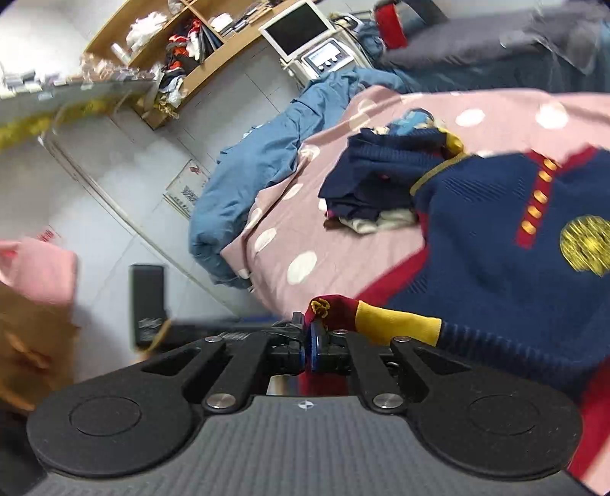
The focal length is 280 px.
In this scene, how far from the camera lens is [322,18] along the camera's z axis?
3.980 ft

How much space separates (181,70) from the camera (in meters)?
1.298

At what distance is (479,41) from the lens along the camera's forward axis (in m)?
0.738

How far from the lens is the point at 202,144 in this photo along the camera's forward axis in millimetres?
1728

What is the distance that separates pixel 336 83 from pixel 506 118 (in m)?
0.681

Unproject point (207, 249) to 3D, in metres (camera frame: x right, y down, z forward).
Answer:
(-0.249, 0.003, 0.725)

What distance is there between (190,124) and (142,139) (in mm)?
430

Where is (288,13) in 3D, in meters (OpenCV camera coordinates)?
(-0.076, -1.296, 1.178)

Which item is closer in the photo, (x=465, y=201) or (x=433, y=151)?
(x=465, y=201)

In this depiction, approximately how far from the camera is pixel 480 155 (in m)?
0.426

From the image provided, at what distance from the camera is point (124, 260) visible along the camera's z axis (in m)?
0.806

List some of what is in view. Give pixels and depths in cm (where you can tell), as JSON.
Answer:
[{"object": "blue blanket", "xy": [259, 168], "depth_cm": 74.7}, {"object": "pink spotted bed", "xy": [305, 243]}, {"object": "sweater", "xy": [495, 290]}, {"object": "round yellow badge", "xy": [587, 243]}]

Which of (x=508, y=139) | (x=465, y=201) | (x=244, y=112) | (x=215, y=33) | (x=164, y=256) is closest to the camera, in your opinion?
(x=465, y=201)

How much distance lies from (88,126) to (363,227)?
1263 millimetres

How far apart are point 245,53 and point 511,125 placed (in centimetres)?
160.4

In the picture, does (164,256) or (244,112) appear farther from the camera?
(244,112)

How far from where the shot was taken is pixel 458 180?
0.342 meters

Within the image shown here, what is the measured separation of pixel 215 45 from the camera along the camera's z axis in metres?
1.276
